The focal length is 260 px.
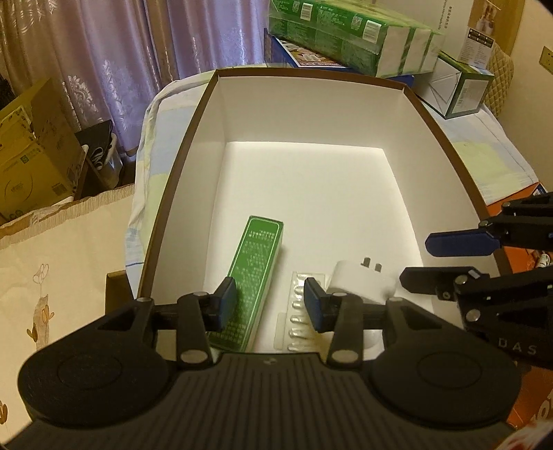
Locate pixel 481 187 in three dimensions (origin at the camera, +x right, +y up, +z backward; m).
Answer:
(0.362, 0.055, -0.329)

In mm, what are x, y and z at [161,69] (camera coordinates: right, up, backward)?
(-556, 767, -1073)

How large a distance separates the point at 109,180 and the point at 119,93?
499mm

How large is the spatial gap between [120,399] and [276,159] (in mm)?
332

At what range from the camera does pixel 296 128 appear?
0.34 m

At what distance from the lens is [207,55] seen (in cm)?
114.6

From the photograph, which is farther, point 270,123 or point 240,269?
point 270,123

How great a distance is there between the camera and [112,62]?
0.98 metres

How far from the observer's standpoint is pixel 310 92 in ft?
0.97

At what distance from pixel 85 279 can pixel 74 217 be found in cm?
23.1

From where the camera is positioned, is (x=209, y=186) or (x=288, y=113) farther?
(x=288, y=113)

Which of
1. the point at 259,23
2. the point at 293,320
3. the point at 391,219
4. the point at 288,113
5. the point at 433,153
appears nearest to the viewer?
the point at 293,320

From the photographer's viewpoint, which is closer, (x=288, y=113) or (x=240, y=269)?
(x=240, y=269)

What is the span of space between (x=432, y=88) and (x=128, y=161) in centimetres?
162.8

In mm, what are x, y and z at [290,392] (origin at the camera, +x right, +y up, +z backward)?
(5, -39, -49)

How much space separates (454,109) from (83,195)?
4.138ft

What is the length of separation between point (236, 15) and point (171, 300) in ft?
4.53

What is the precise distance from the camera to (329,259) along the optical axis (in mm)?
263

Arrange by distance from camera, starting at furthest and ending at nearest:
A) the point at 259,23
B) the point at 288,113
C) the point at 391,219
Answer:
the point at 259,23
the point at 288,113
the point at 391,219

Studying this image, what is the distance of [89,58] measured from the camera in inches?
35.24

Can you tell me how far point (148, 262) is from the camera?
0.14 metres

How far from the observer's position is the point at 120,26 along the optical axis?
0.84 m

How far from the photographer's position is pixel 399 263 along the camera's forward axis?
0.26 meters
